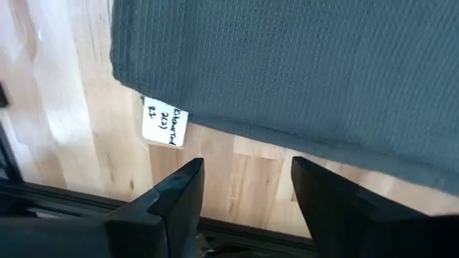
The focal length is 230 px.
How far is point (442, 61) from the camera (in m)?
0.14
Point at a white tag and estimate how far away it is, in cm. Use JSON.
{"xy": [165, 118], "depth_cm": 19.0}
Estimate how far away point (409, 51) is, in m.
0.14
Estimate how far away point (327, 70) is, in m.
0.15
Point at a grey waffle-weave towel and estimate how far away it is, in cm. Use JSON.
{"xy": [320, 77], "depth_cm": 14.9}
